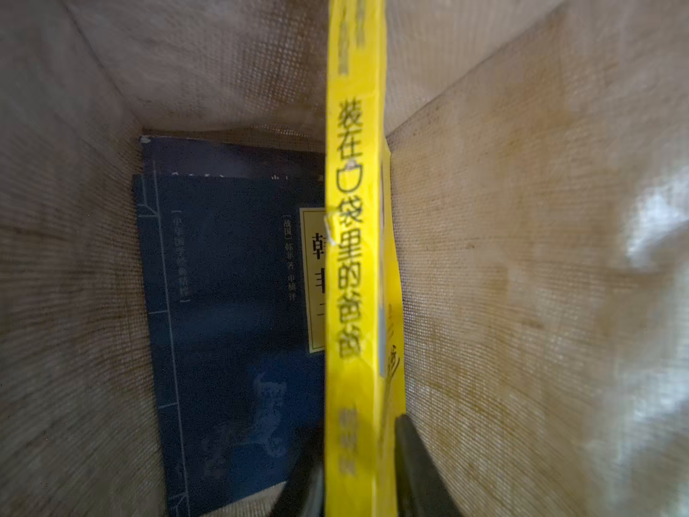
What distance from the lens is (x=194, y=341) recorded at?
0.17 metres

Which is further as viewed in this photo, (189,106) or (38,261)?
(189,106)

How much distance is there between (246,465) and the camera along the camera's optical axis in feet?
0.60

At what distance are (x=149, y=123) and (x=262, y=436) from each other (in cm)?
17.9

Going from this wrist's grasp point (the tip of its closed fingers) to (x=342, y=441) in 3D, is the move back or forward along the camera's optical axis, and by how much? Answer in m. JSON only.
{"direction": "back", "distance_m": 0.034}

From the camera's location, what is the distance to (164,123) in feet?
0.52

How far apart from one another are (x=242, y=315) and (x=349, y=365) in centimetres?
13.5

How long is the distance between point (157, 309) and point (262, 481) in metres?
0.12

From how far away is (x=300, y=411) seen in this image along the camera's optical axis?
196 mm

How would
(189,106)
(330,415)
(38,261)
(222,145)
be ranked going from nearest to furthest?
1. (330,415)
2. (38,261)
3. (189,106)
4. (222,145)

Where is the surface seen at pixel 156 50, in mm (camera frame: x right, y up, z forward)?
(-66, 68, 108)

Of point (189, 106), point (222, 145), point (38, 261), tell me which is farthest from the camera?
point (222, 145)

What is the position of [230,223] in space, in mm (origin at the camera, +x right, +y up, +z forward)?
(-66, 19, 175)

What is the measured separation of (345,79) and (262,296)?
0.15 metres

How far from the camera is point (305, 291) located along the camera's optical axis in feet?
0.64

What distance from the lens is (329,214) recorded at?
6.3 centimetres

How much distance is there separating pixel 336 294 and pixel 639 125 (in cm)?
9.4

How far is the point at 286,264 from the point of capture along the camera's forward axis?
0.624 feet

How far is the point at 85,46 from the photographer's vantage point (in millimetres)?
102

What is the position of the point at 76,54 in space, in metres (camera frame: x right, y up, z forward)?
(-0.084, 0.061, 0.099)

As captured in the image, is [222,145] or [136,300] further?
[222,145]

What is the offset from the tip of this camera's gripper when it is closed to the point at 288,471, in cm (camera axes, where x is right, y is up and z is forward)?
(-4.3, -8.1, 10.0)

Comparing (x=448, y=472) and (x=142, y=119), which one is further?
(x=448, y=472)

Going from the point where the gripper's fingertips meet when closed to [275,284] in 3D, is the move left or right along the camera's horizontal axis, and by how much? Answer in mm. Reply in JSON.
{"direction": "left", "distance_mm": 50}

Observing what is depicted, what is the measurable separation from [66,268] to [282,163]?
11.9 centimetres

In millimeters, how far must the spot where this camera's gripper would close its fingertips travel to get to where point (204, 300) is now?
118

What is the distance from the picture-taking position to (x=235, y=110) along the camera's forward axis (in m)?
0.16
